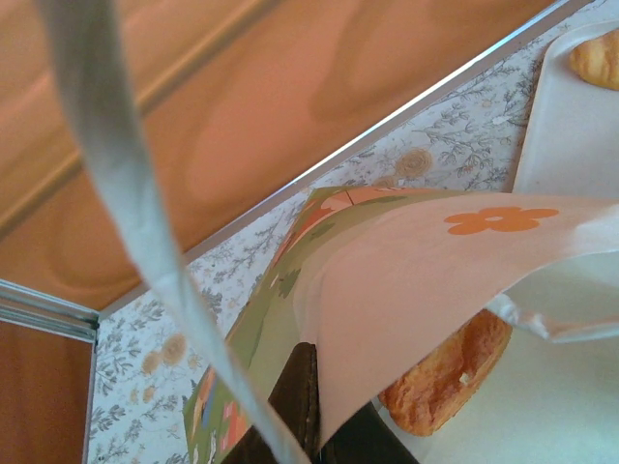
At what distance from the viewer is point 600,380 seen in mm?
244

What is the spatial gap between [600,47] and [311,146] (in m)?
0.302

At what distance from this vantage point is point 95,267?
1.789ft

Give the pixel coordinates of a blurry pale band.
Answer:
(126, 212)

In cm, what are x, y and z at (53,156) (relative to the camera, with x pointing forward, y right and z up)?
(40.6, -27.9, 8.2)

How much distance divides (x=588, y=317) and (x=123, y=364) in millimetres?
516

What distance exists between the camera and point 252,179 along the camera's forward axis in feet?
1.654

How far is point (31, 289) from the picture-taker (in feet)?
1.785

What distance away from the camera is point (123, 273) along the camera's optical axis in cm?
56.9

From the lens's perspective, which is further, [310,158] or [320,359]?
[310,158]

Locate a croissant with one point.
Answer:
[445, 378]

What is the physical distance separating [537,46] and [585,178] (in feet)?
0.576

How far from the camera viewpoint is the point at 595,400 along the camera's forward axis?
0.791 feet

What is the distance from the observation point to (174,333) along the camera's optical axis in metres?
0.475

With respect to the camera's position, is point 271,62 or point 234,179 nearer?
point 271,62

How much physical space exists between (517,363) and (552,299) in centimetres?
5.5

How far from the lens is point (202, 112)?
41.9 centimetres

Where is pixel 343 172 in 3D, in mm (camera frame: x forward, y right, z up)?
(450, 40, 70)

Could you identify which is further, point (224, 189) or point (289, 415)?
point (224, 189)
